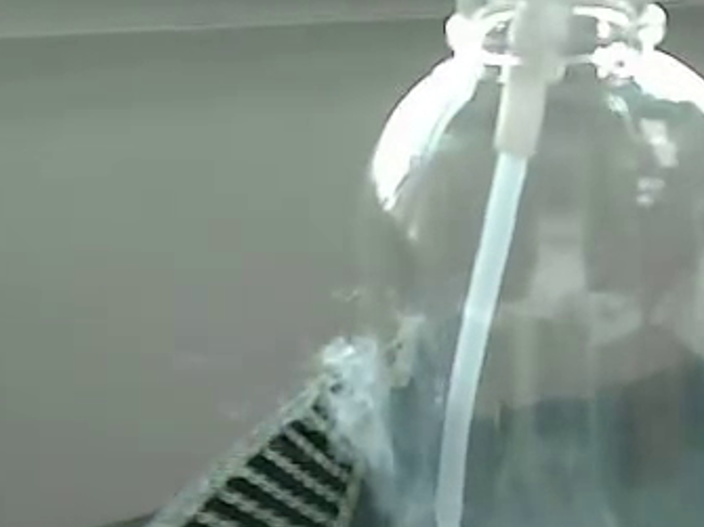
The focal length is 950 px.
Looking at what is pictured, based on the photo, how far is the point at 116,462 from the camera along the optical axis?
48.5cm

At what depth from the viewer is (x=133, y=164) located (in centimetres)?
45.5

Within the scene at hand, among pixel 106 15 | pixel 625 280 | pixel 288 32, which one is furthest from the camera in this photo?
pixel 288 32

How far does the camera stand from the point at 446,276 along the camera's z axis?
10.2 centimetres

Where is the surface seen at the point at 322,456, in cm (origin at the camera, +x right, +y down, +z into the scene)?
(-0.3, 2.2, 11.3)

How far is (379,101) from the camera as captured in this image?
0.49m

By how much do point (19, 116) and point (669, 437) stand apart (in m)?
0.39

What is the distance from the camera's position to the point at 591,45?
0.316ft

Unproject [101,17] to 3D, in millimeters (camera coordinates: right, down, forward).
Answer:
(-102, -101, 402)

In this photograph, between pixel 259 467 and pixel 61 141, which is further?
pixel 61 141

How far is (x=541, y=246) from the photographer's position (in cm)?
9.6

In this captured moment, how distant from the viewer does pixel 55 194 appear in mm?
446

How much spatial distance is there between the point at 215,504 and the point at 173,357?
387mm

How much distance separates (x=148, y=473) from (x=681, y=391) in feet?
1.39

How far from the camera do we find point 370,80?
19.03 inches

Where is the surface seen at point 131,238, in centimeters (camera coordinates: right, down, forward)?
(-10.2, -1.2, 46.2)

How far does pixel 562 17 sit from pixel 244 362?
41.4 centimetres

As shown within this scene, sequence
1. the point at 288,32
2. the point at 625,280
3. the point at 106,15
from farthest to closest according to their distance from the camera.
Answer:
the point at 288,32, the point at 106,15, the point at 625,280

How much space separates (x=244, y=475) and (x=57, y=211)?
36.4 cm

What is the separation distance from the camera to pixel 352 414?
0.11 m

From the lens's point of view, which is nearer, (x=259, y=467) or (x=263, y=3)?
(x=259, y=467)

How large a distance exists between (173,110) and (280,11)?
0.07 m

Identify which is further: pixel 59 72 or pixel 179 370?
pixel 179 370
